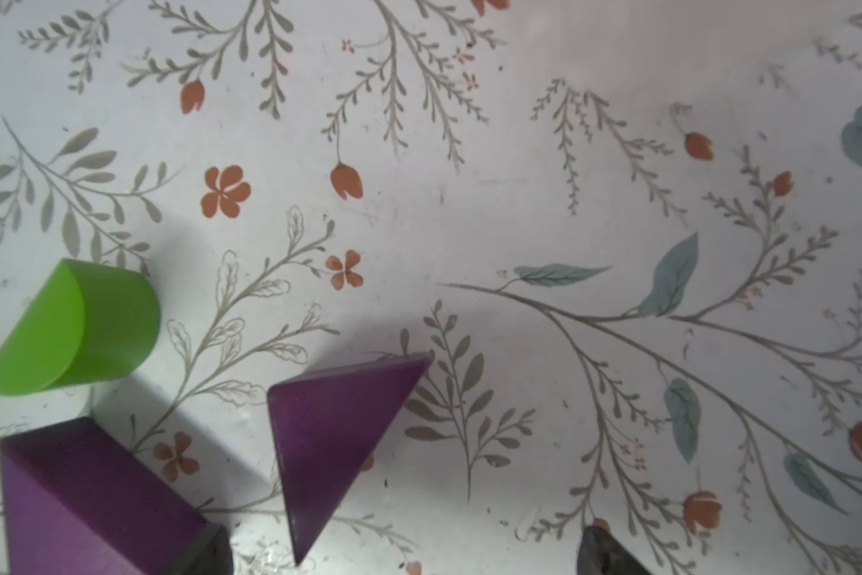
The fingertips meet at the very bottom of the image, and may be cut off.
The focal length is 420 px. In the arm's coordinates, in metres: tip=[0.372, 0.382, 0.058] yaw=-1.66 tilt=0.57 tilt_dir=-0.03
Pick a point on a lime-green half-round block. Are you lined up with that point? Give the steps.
Lime-green half-round block: pixel (84, 333)
Spot straight below the gripper: (412, 504)
Offset right in the image ≈ -0.083 m
Offset up in the image ≈ 0.047 m
Image right, in the arm's axes = (cos(yaw), sin(yaw)) = (cos(-1.66), sin(-1.66)) = (-0.089, -0.996)
Image up, in the arm's axes = (-sin(yaw), cos(yaw)) = (0.996, -0.089)
Move = offset right × image right + offset up × image up = -0.083 × (-0.089, -0.996) + 0.047 × (0.996, -0.089) = (0.054, 0.078) m
Goal = tip + move = (0.372, 0.382) + (0.054, 0.078) = (0.426, 0.460) m
Distance to move = √(0.054² + 0.078²) = 0.095 m
Lined up (within 0.02 m)? 0.095 ≥ 0.02, so no
